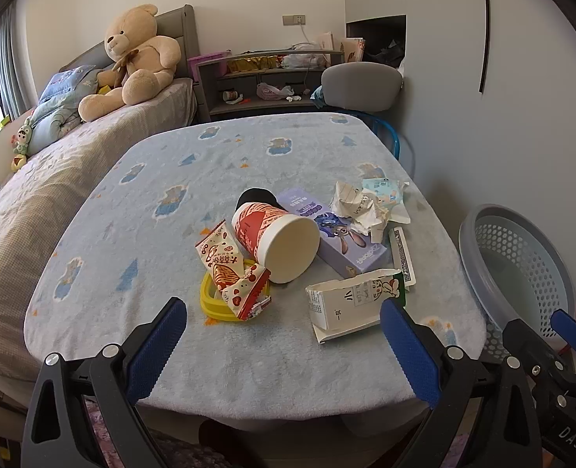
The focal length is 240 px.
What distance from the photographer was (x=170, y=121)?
3.506ft

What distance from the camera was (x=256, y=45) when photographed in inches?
55.57

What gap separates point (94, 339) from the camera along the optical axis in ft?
0.640

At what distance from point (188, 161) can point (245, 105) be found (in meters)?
0.958

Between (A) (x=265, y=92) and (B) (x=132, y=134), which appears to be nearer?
(B) (x=132, y=134)

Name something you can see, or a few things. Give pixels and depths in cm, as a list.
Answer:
- teddy bear (134, 59): 99.8 cm
- snack wrapper (235, 270): 22.9 cm
- yellow lid (212, 305): 21.2 cm
- tipped red-and-white paper cup (276, 242): 21.0 cm
- purple box (335, 233): 25.4 cm
- blue-clothed table (243, 160): 44.3 cm

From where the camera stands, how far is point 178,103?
1.143 meters

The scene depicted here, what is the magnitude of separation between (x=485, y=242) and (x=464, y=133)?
41.1 cm

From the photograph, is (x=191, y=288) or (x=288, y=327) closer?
(x=288, y=327)

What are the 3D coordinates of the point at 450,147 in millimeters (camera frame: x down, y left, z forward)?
(-284, -531, 616)

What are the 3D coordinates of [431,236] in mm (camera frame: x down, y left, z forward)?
(3, -193, 283)

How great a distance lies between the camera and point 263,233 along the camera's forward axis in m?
0.219

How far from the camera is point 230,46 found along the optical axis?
1.407 meters

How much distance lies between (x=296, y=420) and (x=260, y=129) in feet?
1.915

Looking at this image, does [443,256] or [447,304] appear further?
[443,256]

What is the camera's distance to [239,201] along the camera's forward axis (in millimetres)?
282

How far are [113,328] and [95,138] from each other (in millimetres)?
740

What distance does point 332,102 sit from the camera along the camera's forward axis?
91.8 centimetres
